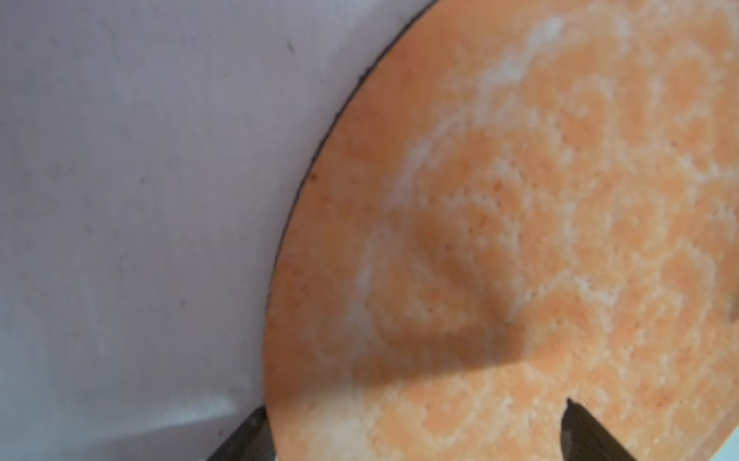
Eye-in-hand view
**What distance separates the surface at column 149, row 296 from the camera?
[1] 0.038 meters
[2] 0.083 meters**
2

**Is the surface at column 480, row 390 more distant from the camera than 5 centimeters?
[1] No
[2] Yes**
2

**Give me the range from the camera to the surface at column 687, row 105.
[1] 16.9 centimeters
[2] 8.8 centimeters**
2

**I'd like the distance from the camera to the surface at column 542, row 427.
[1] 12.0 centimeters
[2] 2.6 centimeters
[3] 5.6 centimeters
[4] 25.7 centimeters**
1

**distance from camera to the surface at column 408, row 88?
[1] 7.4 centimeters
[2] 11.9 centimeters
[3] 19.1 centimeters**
1

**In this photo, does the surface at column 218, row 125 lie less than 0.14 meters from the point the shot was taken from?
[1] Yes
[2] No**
1

